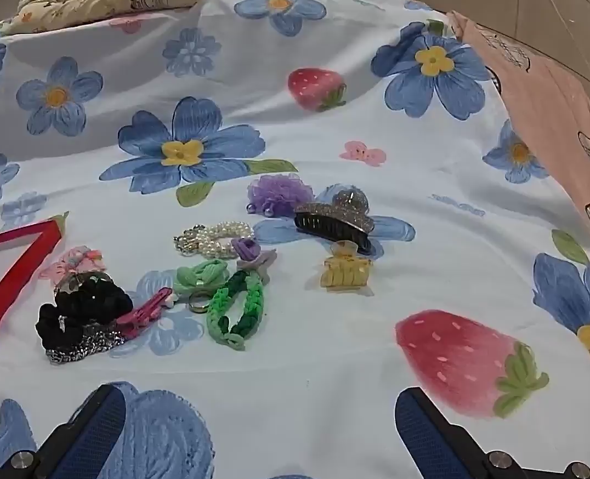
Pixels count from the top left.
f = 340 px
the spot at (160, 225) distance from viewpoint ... 0.38 metres
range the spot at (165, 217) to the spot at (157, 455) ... 0.31 metres
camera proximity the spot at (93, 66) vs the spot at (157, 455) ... The spot at (157, 455)
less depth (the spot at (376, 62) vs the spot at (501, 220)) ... The spot at (501, 220)
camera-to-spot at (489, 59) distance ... 0.54 metres
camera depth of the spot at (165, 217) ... 0.40 metres
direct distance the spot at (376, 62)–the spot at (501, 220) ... 0.40 metres
